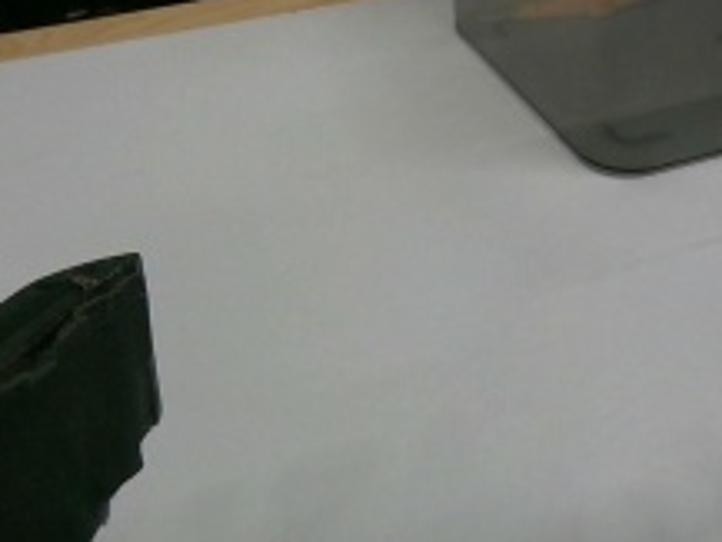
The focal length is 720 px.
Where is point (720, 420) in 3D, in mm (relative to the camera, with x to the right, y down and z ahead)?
(93, 39, 177)

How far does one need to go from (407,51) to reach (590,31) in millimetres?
135

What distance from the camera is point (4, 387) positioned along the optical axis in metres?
0.067

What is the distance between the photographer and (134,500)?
18.5 centimetres

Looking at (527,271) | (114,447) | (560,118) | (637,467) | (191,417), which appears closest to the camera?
(114,447)

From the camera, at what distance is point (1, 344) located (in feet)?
0.237

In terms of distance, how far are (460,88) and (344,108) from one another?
2.09 inches

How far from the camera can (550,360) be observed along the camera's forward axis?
19.9 centimetres

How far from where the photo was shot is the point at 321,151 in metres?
0.294

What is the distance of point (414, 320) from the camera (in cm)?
21.8

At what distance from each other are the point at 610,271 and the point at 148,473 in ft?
0.477

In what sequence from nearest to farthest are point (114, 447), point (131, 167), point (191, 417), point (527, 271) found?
point (114, 447) < point (191, 417) < point (527, 271) < point (131, 167)

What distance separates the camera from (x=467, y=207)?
255 mm

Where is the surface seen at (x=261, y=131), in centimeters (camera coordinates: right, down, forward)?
(-4.1, -5.9, 31.1)

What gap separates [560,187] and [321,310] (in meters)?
0.100

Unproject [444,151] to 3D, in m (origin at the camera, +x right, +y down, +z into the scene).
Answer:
(0.033, -0.047, 0.284)

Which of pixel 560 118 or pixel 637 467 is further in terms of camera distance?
pixel 560 118

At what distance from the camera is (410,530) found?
6.63 inches

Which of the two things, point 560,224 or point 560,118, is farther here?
point 560,118

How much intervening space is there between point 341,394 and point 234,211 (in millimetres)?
97

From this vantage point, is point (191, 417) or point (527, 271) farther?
point (527, 271)

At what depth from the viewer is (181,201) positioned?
0.913 feet

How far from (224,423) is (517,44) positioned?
0.193 metres
